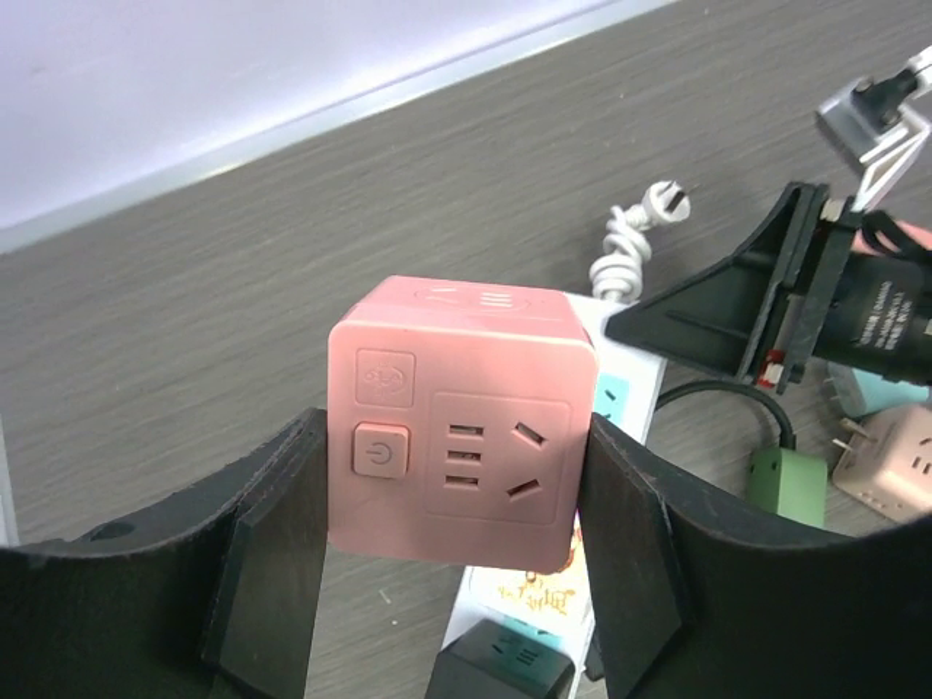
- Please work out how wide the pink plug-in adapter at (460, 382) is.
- Roughly 0.056 m.
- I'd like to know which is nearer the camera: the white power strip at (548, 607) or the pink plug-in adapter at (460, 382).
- The pink plug-in adapter.
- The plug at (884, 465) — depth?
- I'd say 0.331 m.
